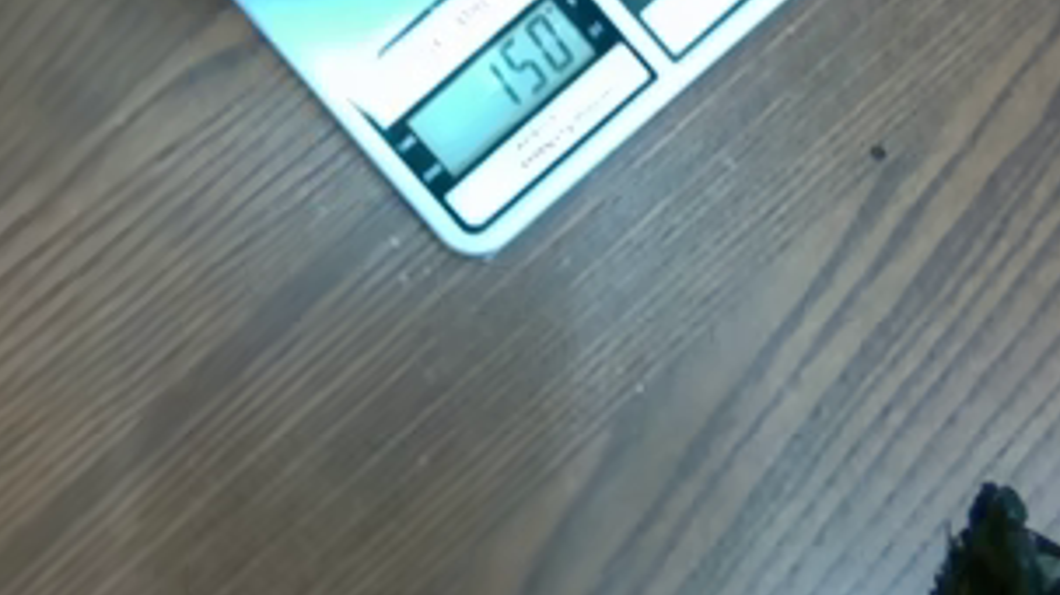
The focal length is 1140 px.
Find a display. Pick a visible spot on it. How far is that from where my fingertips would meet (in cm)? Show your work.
Where the fingertips would meet: pixel (405, 573), depth: about 9.5 cm
Display: pixel (533, 61), depth: about 31.4 cm
Forward = object depth - fingertip depth = 31.4 - 9.5 = 21.9 cm
Right of the fingertips: about 3.3 cm
Down from the fingertips: about -6.4 cm
Straight-line distance = sqrt(forward^2 + right^2 + down^2) = sqrt(21.9^2 + 3.3^2 + (-6.4)^2) = 23.1 cm
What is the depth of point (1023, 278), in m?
0.318
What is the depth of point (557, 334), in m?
0.323
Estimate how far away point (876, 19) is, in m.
0.326
